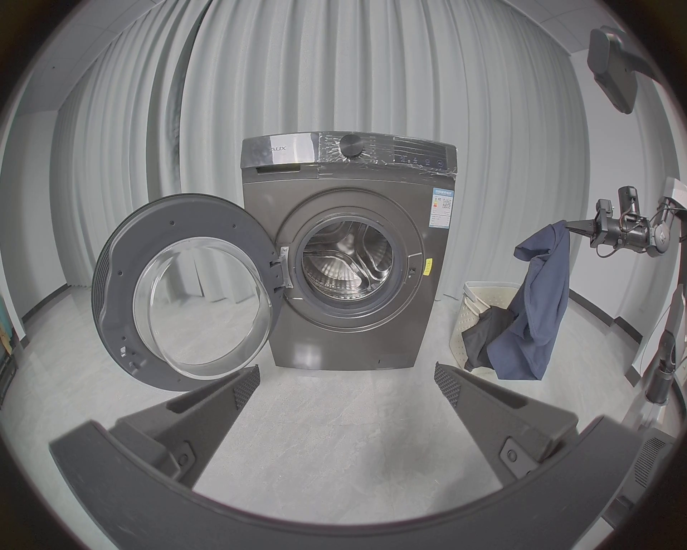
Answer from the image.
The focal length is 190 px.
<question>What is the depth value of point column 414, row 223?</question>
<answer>That's 0.486 meters.</answer>
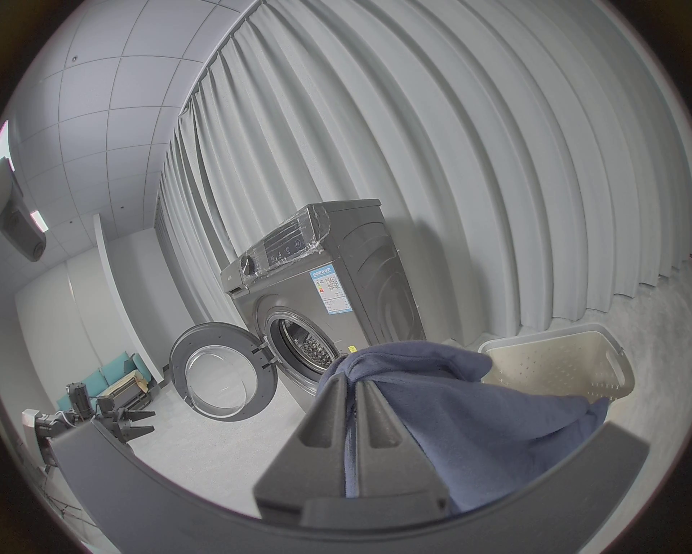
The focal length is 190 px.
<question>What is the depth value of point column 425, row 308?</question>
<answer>That's 0.909 meters.</answer>
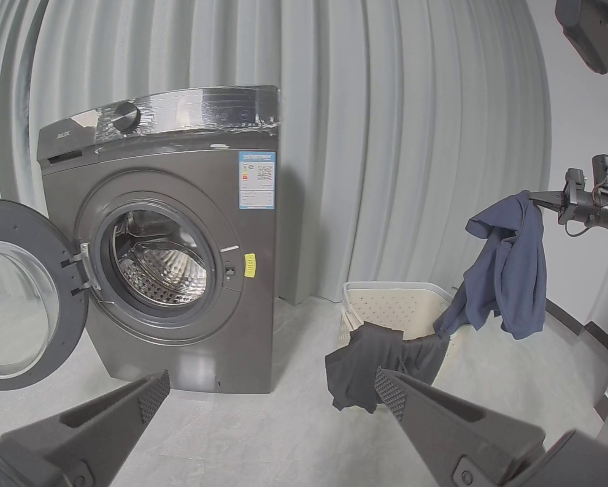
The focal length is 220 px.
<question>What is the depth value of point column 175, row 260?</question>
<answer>That's 0.715 meters.</answer>
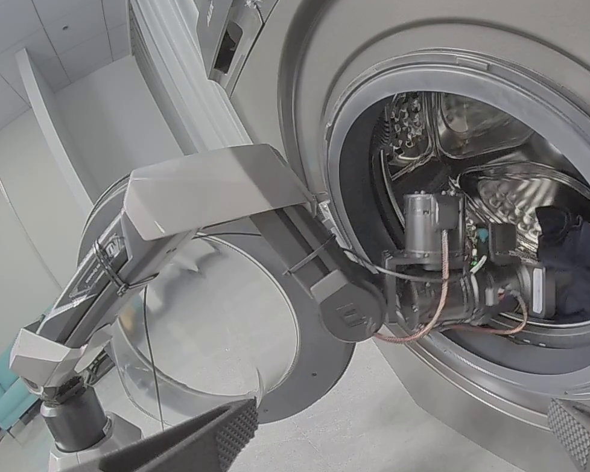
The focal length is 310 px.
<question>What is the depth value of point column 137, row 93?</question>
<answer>That's 3.398 meters.</answer>
